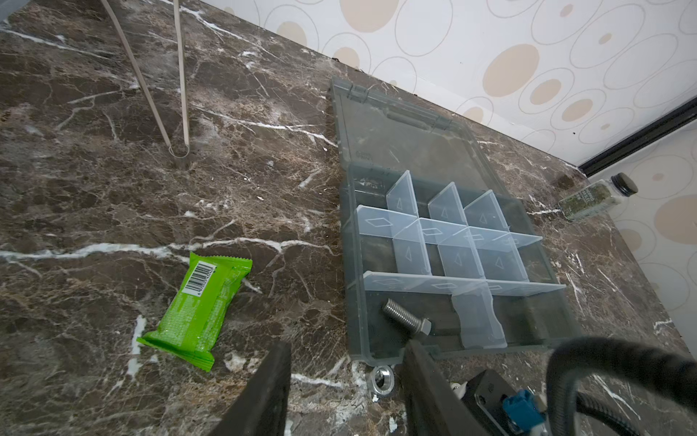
Looking from the camera, on which side of the silver bolt @ 417,324 would you find the green packet @ 187,332, left or right?
=> left
To guide a person at the camera from the green packet @ 187,332 to the silver bolt @ 417,324, do I say go right or left?
=> right
